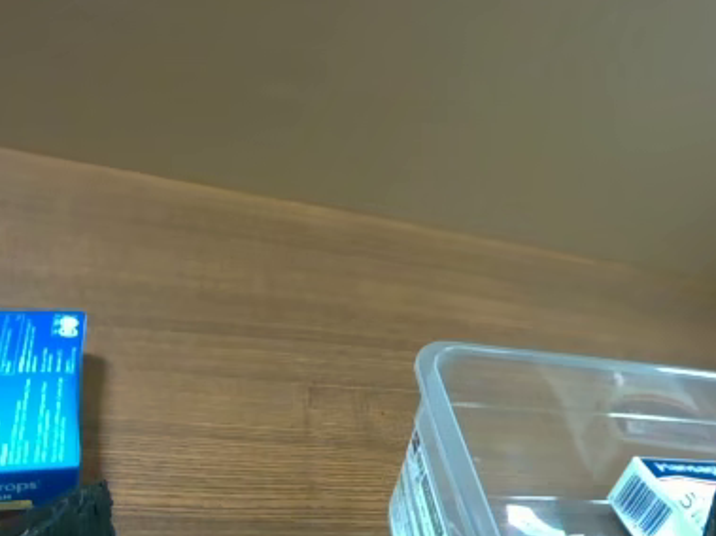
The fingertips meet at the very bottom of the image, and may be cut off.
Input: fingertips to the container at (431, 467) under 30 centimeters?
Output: yes
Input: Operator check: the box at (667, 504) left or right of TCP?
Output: right
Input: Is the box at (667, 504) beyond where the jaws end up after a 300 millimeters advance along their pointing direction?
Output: no
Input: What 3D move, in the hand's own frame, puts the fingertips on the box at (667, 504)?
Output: right 13.3 centimeters / down 16.4 centimeters / forward 16.7 centimeters
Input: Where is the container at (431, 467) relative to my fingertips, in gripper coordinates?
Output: right 0.8 centimeters / down 9.0 centimeters / forward 11.2 centimeters
